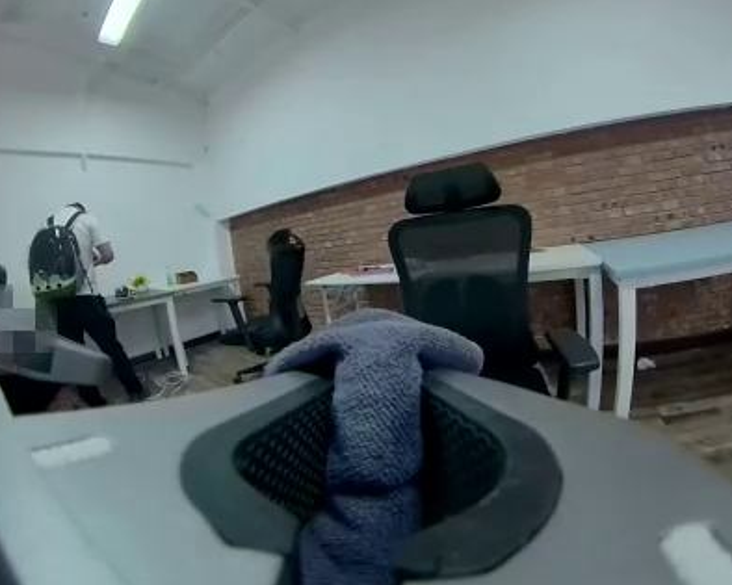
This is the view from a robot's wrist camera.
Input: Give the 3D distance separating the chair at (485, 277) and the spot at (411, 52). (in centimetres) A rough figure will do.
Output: ~166 centimetres.
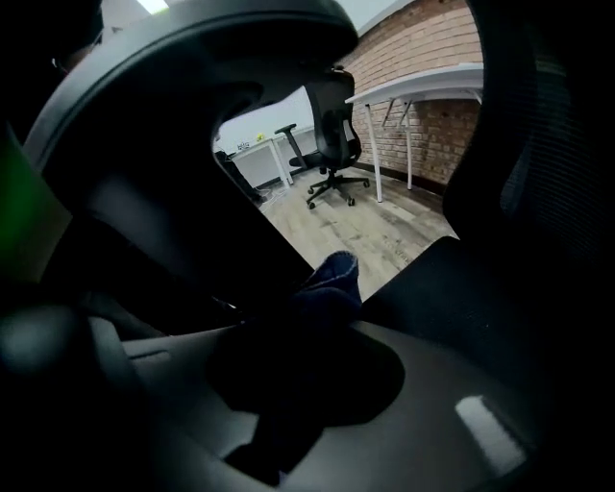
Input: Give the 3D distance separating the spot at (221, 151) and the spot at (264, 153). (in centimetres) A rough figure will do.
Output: ~115 centimetres.
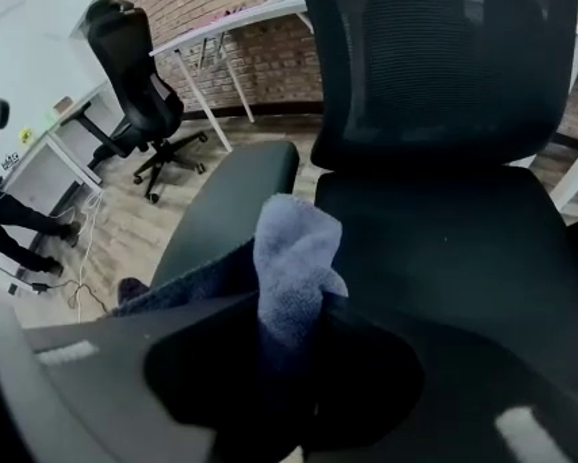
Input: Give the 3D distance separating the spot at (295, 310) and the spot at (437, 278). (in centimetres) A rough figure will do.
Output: ~25 centimetres.
